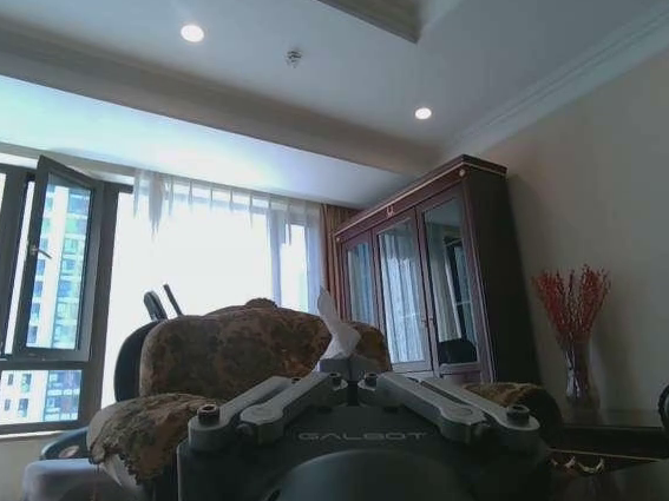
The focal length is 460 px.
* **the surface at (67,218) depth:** 3148 mm
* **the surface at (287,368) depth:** 1560 mm
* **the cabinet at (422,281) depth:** 3069 mm
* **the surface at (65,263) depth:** 3070 mm
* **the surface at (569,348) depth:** 2390 mm
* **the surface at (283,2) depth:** 2225 mm
